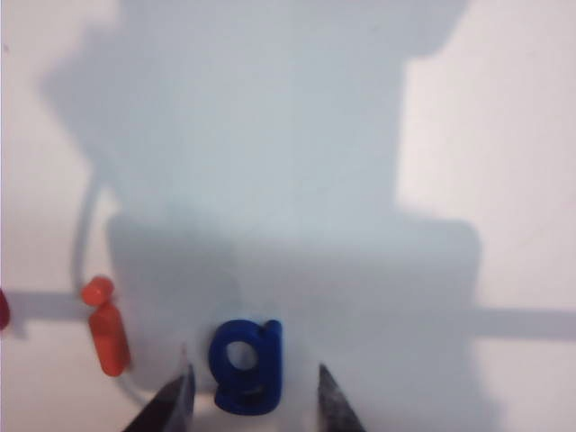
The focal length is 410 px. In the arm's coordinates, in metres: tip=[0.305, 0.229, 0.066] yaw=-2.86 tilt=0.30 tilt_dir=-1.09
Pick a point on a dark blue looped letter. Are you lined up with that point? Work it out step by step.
Dark blue looped letter: at (248, 391)
Where the gripper would land: (271, 310)
Offset right in the image ≈ -0.006 m
Offset up in the image ≈ -0.029 m
Image right, in the arm's axes = (cos(yaw), sin(yaw)) = (cos(-2.86), sin(-2.86)) = (-0.961, -0.278)
Image up, in the arm's axes = (-sin(yaw), cos(yaw)) = (0.278, -0.961)
Move = offset right × image right + offset up × image up = -0.006 × (-0.961, -0.278) + (-0.029) × (0.278, -0.961) = (-0.002, 0.030) m
Goal = tip + move = (0.305, 0.229) + (-0.002, 0.030) = (0.303, 0.259) m
Distance to move = √((-0.002)² + 0.030²) = 0.030 m
Lined up (within 0.02 m)? 0.030 ≥ 0.02, so no
